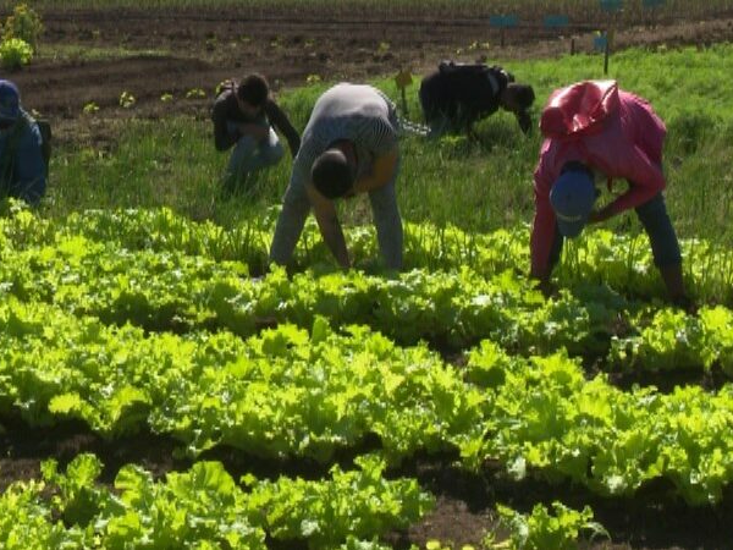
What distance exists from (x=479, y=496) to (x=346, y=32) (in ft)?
61.7

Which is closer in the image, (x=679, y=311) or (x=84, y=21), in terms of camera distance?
(x=679, y=311)

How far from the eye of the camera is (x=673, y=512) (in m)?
5.24

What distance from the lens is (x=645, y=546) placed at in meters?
4.99

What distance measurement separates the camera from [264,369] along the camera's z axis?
586 centimetres

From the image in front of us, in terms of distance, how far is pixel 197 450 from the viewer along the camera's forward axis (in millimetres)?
5484

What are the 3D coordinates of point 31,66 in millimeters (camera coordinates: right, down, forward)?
(-4370, -2714, 18955)

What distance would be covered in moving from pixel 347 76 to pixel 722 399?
1259 cm

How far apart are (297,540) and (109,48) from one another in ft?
58.0

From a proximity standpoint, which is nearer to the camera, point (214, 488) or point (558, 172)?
point (214, 488)

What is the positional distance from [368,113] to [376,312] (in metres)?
0.97

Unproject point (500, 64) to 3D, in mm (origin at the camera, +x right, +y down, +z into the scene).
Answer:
(1583, -2494, 17156)

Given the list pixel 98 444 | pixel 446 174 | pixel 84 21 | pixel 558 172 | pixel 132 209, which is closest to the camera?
pixel 98 444

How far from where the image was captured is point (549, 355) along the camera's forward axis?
22.1ft

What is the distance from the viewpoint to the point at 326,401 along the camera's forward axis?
5.50 metres

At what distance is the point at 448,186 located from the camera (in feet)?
32.3

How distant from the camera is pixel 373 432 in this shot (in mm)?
5715

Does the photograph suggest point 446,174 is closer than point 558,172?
No

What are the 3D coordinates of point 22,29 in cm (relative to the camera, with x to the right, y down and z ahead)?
(-487, -347, 2059)

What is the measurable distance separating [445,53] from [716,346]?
14470mm

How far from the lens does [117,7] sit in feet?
93.2

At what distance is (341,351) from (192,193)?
13.1 feet

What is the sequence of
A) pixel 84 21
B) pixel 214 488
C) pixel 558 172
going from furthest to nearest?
1. pixel 84 21
2. pixel 558 172
3. pixel 214 488
